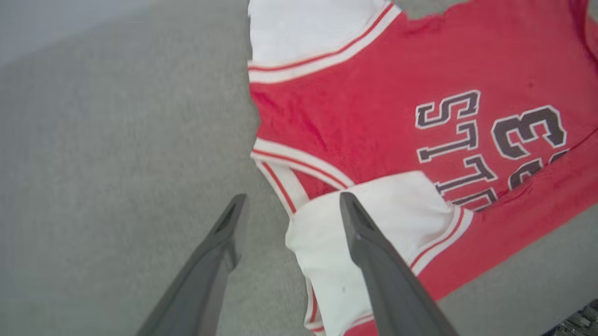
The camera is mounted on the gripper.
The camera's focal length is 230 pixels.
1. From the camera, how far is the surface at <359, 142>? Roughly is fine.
21 cm.
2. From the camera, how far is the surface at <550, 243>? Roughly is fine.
21 cm.
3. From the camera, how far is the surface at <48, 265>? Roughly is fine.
19 cm.
